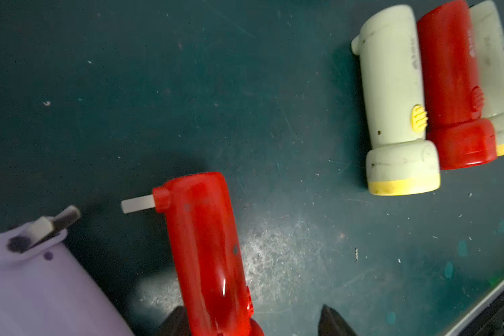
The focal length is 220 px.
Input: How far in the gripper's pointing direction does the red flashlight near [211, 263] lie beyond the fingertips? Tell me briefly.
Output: Close to 1.5 centimetres.
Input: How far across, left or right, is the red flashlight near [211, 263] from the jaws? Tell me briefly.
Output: Around 1.9 centimetres left.
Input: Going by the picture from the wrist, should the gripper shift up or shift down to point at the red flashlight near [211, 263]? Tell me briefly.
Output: Up.
